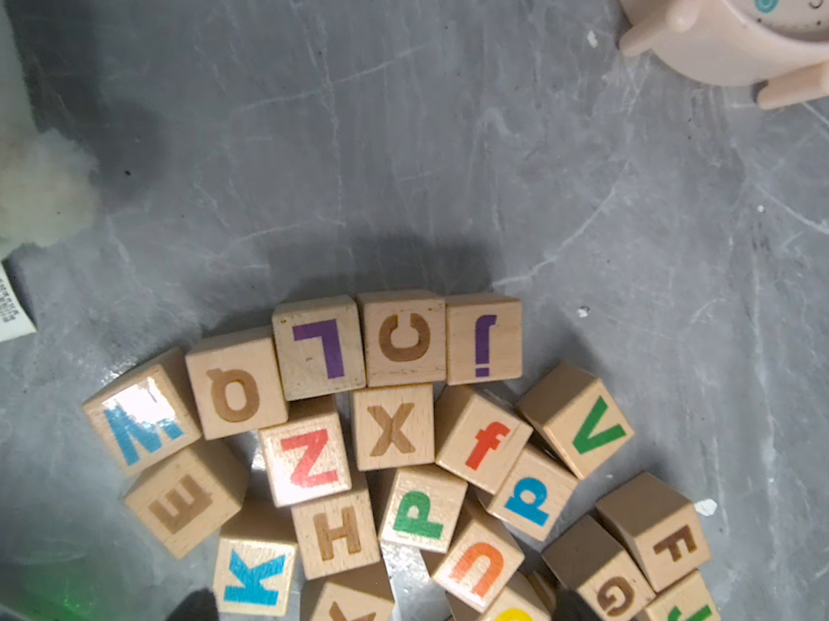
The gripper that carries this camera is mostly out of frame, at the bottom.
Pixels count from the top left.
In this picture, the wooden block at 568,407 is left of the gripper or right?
Right.

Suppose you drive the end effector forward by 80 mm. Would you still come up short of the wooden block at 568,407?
Yes.

